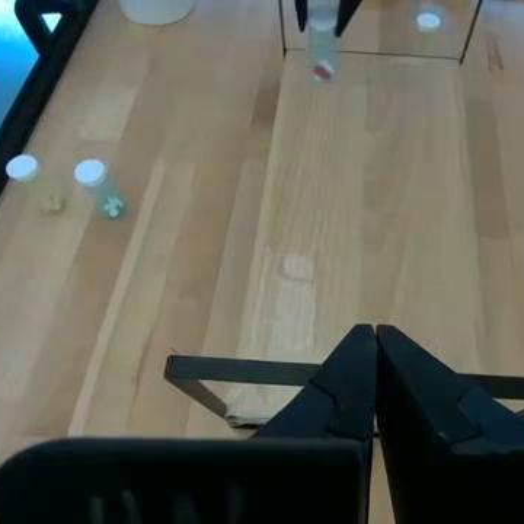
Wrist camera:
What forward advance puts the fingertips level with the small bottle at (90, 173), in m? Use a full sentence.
The along-axis distance from the fingertips to the small bottle at (90, 173) works out to 0.325 metres.
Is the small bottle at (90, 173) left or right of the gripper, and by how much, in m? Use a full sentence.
To be in line with the small bottle at (90, 173), the fingertips should slide 0.228 metres left.
